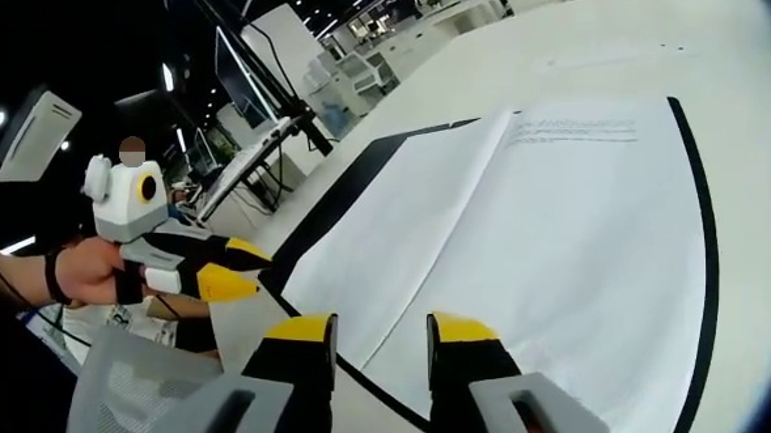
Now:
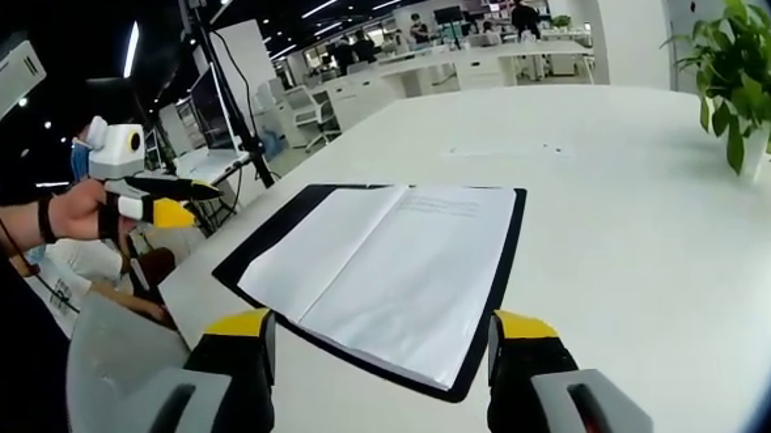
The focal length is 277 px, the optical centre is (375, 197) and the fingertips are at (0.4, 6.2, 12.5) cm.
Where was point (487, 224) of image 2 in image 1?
[658, 147]
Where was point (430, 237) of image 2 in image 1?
[575, 175]
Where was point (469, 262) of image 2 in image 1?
[659, 204]
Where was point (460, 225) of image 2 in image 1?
[618, 153]
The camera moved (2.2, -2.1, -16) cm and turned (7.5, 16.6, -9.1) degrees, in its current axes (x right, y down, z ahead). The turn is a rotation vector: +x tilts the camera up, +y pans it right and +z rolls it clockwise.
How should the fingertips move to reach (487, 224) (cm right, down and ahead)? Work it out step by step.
Same point in image 1: (658, 147)
Lens distortion: too large to triangulate
Estimated depth ≈ 33.9 cm
Right of the camera ≈ 14.5 cm
Down from the camera ≈ 3.5 cm
Offset = (right, down, depth) - fingertips = (14.5, 3.5, 33.9) - (0.4, 6.2, 12.5) = (14.1, -2.7, 21.4) cm
Between the fingers? no
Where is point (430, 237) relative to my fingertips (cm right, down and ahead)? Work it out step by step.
Same point in image 1: (575, 175)
Lens distortion: too large to triangulate
Estimated depth ≈ 35.4 cm
Right of the camera = (x - centre x) · depth / focal length = (430 - 375) · 35.4 / 277 = 7.0 cm
Down from the camera = (y - centre y) · depth / focal length = (237 - 197) · 35.4 / 277 = 5.1 cm
Offset = (right, down, depth) - fingertips = (7.0, 5.1, 35.4) - (0.4, 6.2, 12.5) = (6.6, -1.1, 22.9) cm
Between the fingers? no
